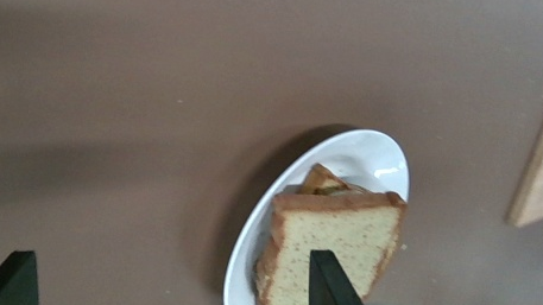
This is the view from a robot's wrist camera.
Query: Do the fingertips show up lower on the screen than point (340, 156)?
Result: Yes.
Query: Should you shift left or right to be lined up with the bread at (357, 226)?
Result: Right.
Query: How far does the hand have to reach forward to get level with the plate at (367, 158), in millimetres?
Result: Close to 261mm.
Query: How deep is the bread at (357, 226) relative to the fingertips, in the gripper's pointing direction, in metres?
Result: Roughly 0.204m ahead of the tips.
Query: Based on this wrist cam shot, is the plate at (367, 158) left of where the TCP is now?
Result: No
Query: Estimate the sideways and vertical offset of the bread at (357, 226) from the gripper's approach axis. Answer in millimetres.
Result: Go 135mm right and 70mm down.
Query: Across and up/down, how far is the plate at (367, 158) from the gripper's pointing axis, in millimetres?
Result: It's 162mm right and 28mm down.
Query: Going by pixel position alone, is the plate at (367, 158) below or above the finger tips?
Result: The plate at (367, 158) appears above the finger tips in the frame.
